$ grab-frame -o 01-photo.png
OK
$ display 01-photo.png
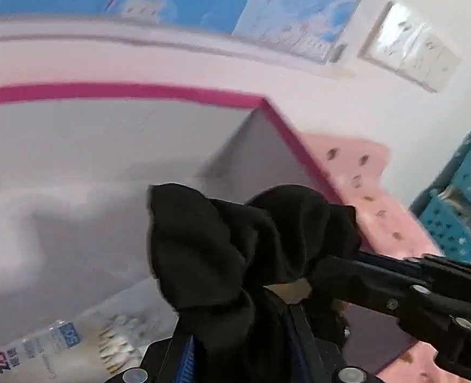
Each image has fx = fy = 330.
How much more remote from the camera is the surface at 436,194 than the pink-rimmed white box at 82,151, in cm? 55.3
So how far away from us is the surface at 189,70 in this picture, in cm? 28.8
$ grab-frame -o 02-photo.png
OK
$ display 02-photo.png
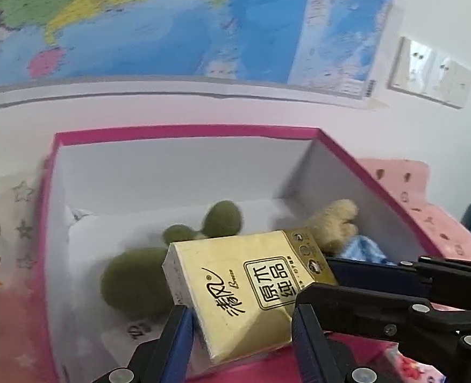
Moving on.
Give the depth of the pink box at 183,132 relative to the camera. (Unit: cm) 31.4
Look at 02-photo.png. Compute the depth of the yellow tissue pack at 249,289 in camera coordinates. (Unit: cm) 12.4
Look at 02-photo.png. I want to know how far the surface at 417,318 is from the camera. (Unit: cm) 10.0
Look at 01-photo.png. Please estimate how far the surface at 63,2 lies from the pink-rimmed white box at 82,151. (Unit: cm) 11.9
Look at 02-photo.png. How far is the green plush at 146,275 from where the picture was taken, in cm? 21.9
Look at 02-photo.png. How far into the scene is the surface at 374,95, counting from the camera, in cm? 43.7
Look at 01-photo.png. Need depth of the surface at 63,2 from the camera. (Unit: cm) 18.8
